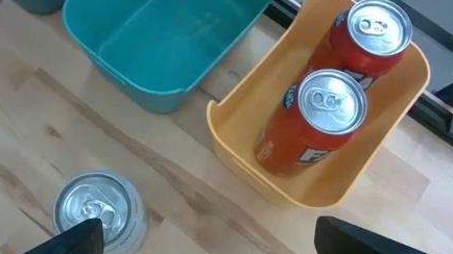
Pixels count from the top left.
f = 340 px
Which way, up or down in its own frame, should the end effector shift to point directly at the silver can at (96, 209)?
down

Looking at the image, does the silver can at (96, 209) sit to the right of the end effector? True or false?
False

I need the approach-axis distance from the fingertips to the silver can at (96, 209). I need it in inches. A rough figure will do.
5

